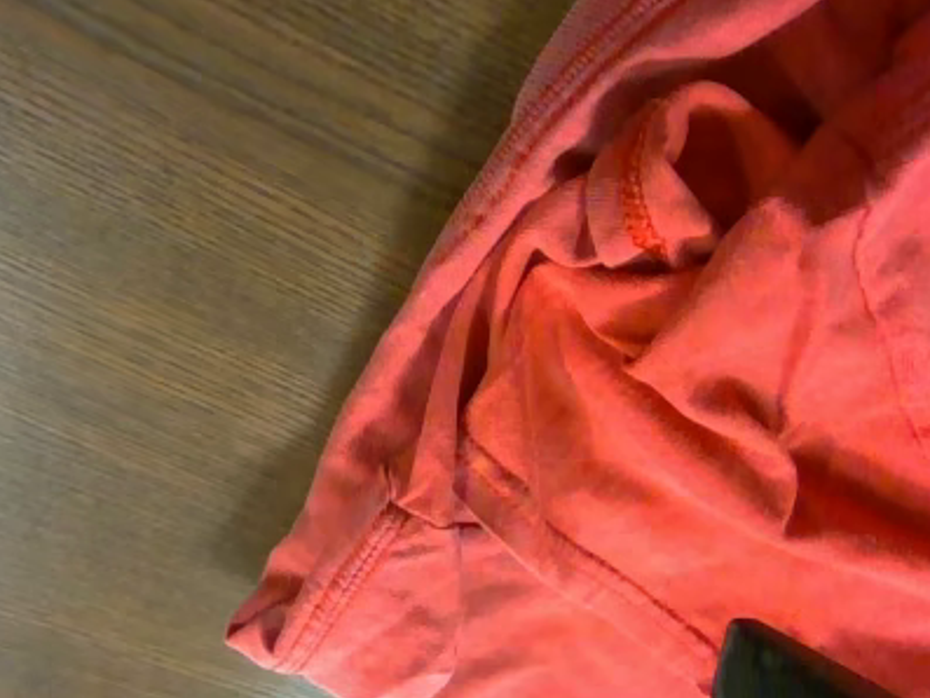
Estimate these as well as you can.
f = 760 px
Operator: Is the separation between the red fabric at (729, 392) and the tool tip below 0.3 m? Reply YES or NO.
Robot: YES
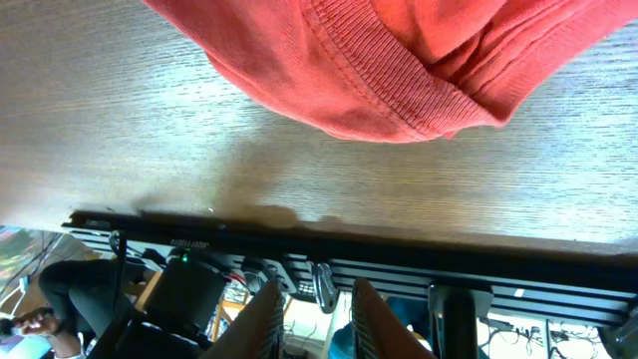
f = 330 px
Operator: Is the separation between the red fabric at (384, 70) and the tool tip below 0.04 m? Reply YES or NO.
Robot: NO
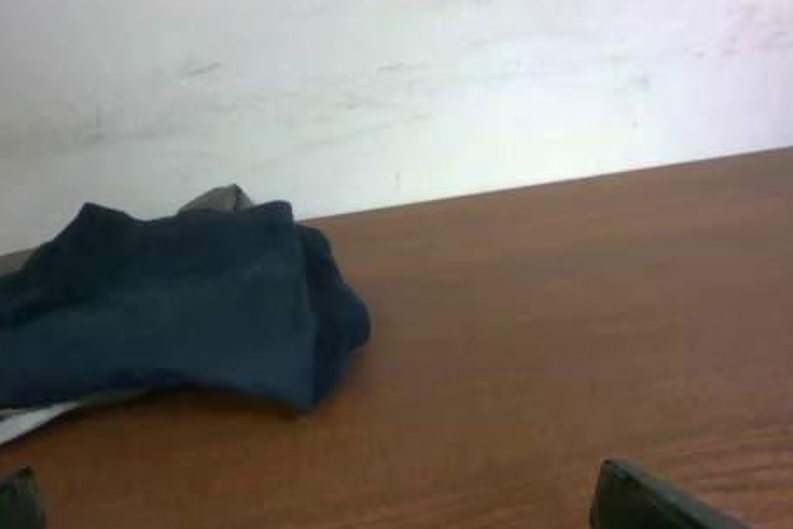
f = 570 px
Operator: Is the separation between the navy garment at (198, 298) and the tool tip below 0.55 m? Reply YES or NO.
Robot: YES
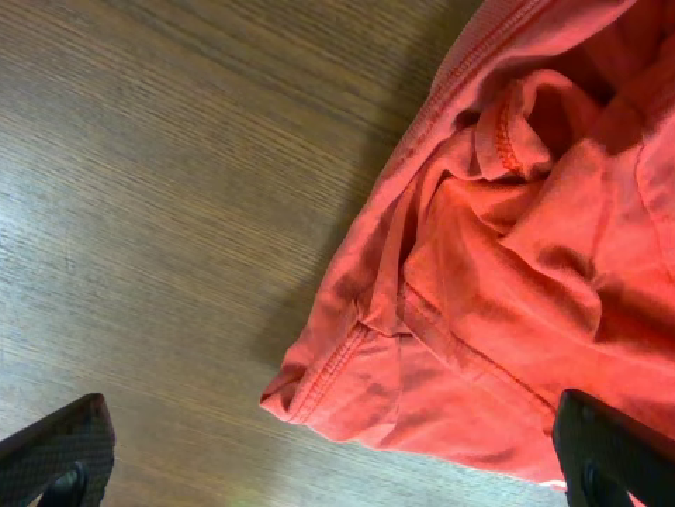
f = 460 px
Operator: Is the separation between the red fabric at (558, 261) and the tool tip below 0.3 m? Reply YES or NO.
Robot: YES
